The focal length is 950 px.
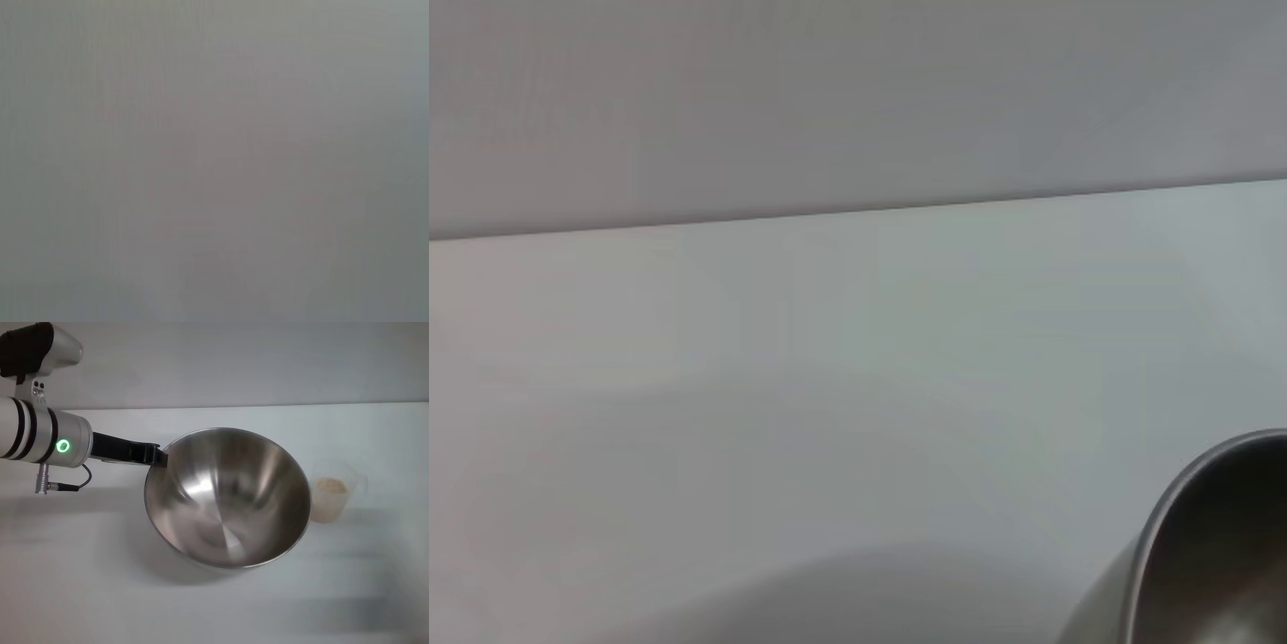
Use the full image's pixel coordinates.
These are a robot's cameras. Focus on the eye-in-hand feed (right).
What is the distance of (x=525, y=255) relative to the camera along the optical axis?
1.228 ft

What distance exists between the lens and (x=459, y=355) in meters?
0.34

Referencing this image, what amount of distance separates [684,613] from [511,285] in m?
0.14

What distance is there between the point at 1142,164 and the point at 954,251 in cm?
12.9

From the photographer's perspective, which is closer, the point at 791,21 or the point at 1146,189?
the point at 791,21

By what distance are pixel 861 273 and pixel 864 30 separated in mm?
113

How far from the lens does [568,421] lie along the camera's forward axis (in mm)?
336

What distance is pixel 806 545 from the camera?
0.34 meters

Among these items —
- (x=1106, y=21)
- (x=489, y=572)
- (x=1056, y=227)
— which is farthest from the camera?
(x=1056, y=227)

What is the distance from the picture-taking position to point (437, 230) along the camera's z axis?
0.37m

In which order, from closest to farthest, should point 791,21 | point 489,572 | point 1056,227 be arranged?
point 489,572
point 791,21
point 1056,227

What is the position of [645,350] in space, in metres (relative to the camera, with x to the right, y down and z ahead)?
(-0.081, 0.011, 0.366)

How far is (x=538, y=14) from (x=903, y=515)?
8.38 inches

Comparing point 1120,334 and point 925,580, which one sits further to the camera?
point 1120,334

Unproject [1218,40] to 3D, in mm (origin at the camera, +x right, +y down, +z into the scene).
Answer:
(168, -131, 449)

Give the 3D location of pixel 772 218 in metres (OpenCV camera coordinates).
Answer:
(-0.039, -0.048, 0.435)

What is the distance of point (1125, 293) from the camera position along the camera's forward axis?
0.48 metres

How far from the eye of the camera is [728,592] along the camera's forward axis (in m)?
0.32

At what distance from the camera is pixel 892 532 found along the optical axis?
35.1 cm

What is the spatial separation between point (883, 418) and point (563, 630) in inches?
5.74

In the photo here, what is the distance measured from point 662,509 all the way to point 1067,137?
0.872ft

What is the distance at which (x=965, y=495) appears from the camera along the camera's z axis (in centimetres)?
37.2

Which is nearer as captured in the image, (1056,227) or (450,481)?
(450,481)
